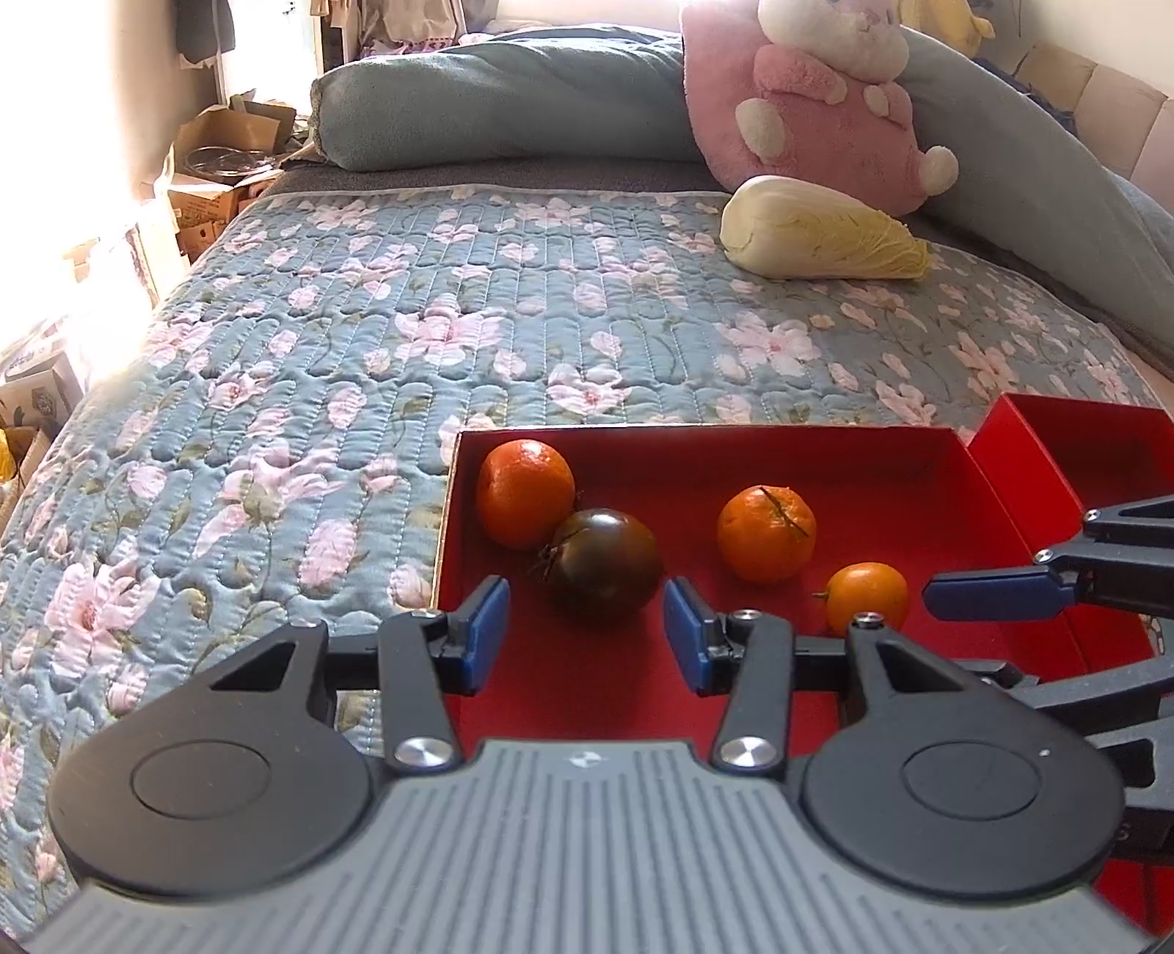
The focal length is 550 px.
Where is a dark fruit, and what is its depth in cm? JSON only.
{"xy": [601, 561], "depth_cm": 17.7}
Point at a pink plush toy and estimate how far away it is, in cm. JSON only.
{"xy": [792, 91], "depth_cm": 43.9}
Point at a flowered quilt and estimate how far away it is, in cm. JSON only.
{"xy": [258, 475], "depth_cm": 22.5}
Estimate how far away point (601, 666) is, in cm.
18.0
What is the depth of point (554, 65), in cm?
52.1
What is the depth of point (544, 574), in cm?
20.3
